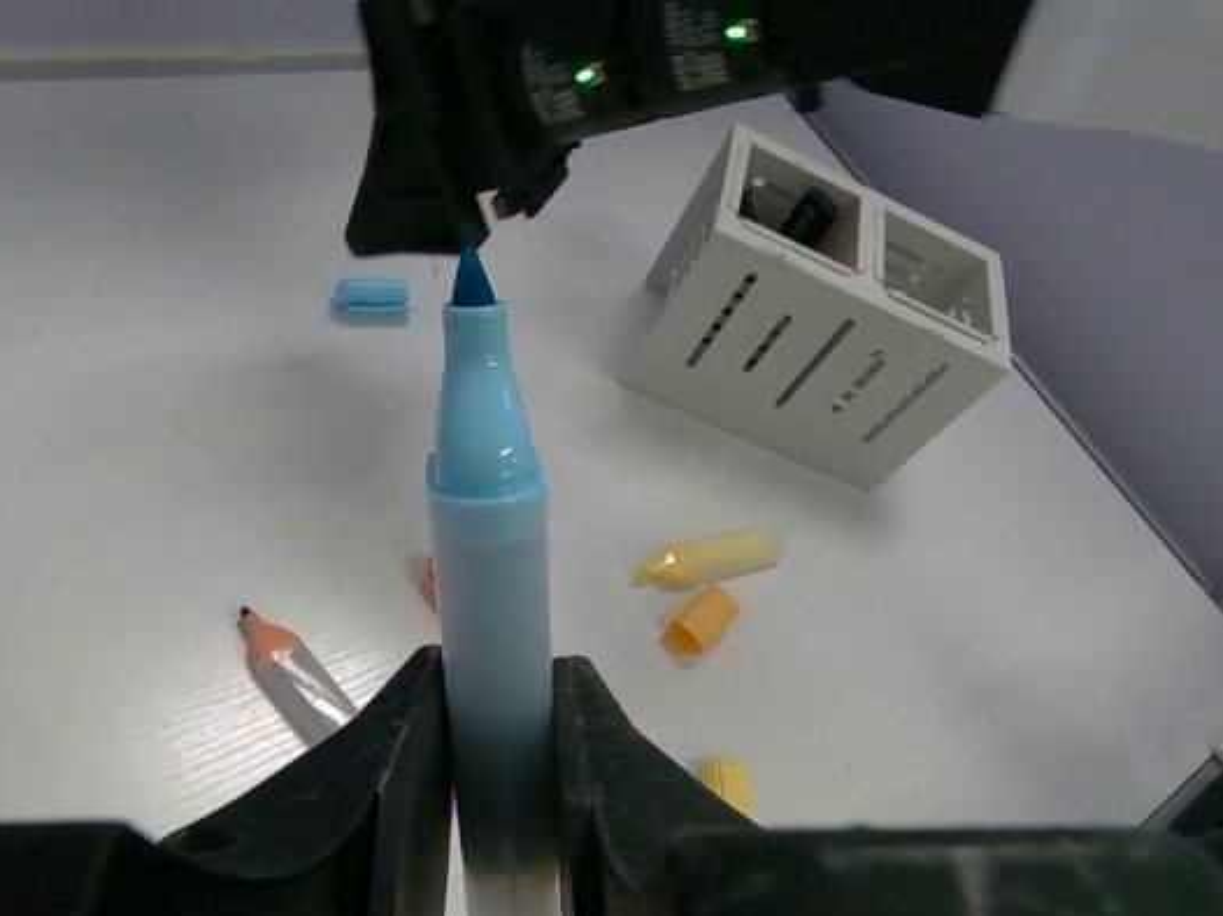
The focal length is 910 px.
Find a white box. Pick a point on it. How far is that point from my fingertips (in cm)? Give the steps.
Where the fingertips would meet: at (505, 670), depth ~ 14.9 cm
White box: at (838, 354), depth ~ 51.7 cm
Ahead = object depth - fingertip depth = 51.7 - 14.9 = 36.8 cm
Right of the fingertips ~ 17.5 cm
Down from the fingertips ~ -14.0 cm
Total distance = sqrt(ahead**2 + right**2 + down**2) = sqrt(36.8**2 + 17.5**2 + (-14.0)**2) = 43.1 cm
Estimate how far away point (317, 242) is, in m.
0.55
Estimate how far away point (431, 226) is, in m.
0.39
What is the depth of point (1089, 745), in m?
0.56
